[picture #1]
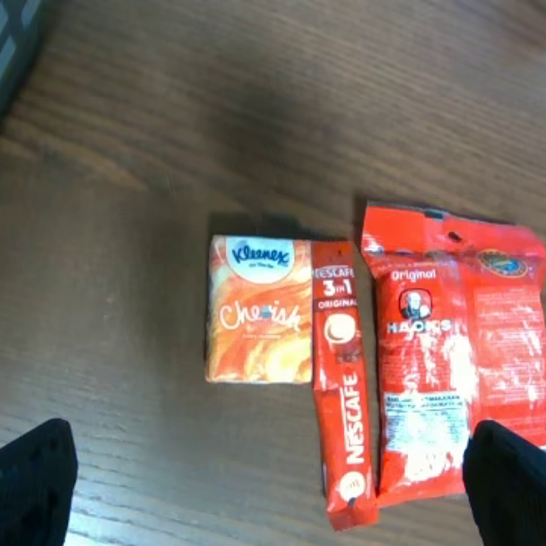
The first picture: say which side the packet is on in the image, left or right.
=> right
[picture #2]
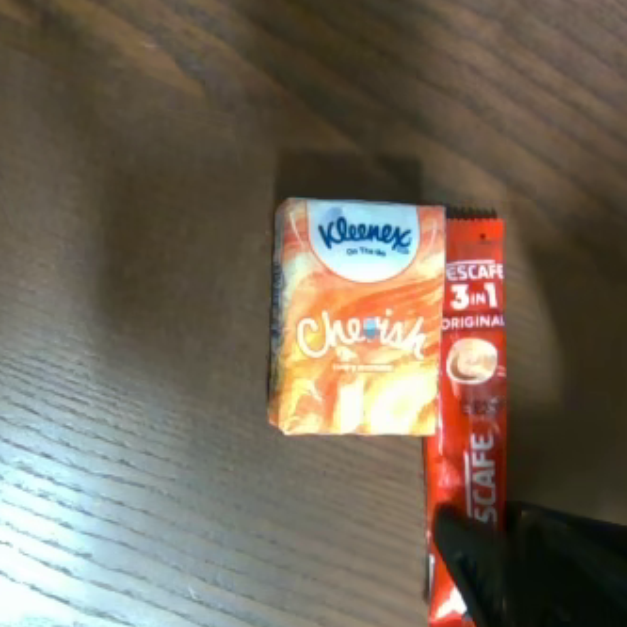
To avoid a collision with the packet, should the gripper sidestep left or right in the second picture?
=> left
